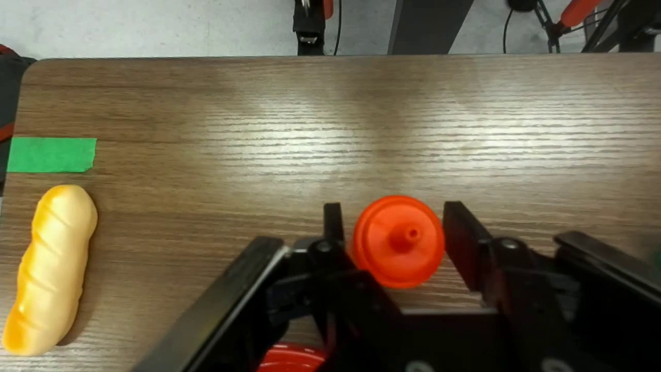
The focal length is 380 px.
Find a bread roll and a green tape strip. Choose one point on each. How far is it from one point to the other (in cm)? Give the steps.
Bread roll: pixel (54, 269), depth: about 22.0 cm
Green tape strip: pixel (51, 154), depth: about 25.2 cm
Gap in the image plane: about 7.4 cm
Depth gap = 25.2 - 22.0 = 3.2 cm
Straight-line distance = sqrt(gap in the image plane^2 + depth gap^2) = sqrt(7.4^2 + 3.2^2) = 8.1 cm
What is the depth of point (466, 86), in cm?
25.4
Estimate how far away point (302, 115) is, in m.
0.253
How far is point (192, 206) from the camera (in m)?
0.244
